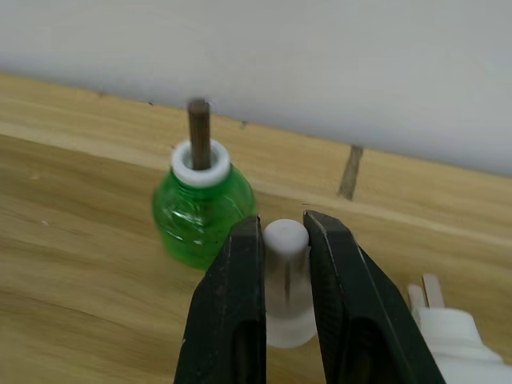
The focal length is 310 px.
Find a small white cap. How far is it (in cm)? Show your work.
Position in the image: (285, 235)
Endpoints: (286, 219), (286, 255)
Size in the image = 255 - 219 = 36 px
True size: about 1.1 cm
Depth = focal length * true size / size in the image = 310 * 1.1 / 36 = 9.5 cm
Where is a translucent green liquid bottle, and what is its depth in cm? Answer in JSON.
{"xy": [190, 220], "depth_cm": 12.9}
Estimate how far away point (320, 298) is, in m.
0.08
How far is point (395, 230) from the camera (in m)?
0.18
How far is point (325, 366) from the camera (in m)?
0.07
